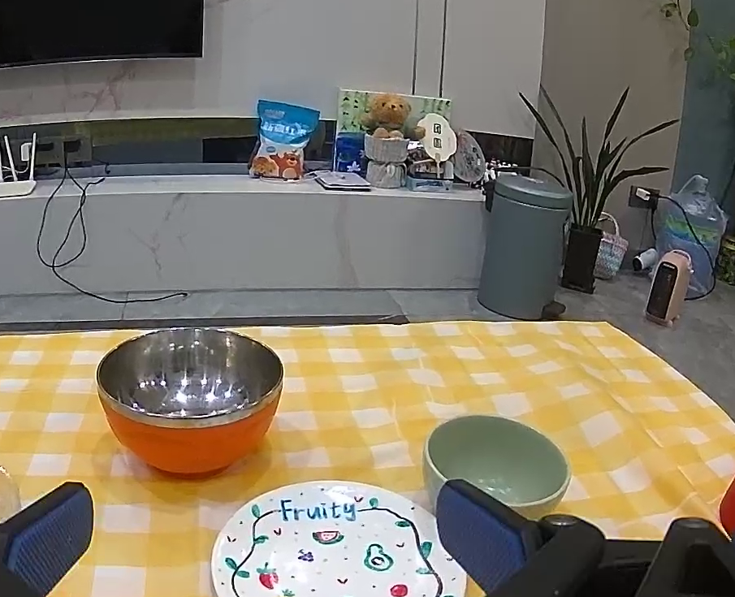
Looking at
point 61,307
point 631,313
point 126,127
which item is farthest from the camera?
point 631,313

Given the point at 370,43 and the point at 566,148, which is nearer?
the point at 370,43

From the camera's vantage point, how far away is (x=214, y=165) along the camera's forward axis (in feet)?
6.099

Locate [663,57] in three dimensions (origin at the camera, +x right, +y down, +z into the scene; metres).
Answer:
(1.220, -0.969, 2.106)

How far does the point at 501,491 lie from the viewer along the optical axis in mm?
408

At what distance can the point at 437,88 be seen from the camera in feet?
6.388

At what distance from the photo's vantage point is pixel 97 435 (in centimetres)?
42.6

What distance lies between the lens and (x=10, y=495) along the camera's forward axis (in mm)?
342

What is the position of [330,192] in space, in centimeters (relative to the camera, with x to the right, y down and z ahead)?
(-10.1, -30.7, 174.2)

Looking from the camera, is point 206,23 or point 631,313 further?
point 631,313

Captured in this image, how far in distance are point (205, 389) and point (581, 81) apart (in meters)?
2.070

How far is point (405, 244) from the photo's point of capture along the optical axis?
6.100ft

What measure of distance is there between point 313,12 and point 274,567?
177.4cm

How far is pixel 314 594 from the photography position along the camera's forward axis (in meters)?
0.310

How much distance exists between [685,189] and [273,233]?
1675 millimetres

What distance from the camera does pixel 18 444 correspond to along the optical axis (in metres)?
0.398

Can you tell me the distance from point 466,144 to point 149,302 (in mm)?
1147
